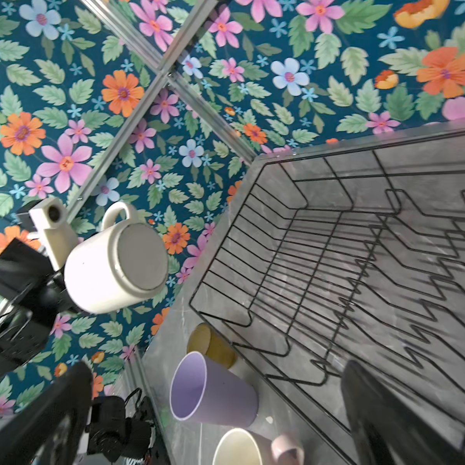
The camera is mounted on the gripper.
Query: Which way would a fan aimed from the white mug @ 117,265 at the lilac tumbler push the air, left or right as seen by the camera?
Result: right
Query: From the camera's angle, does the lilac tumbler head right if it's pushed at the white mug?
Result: no
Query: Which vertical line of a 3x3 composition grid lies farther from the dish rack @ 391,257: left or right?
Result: left
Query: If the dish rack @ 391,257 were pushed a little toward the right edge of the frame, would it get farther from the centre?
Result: yes
